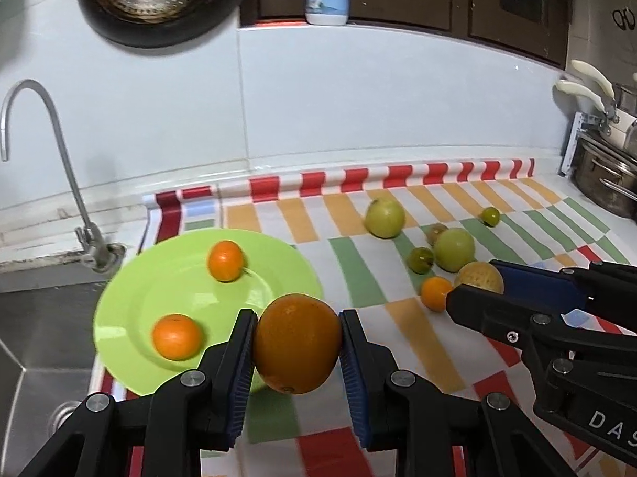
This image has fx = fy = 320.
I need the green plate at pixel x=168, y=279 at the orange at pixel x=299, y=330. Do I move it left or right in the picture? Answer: right
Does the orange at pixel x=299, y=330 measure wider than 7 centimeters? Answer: no
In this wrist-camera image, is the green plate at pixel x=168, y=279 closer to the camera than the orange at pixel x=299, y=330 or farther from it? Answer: farther
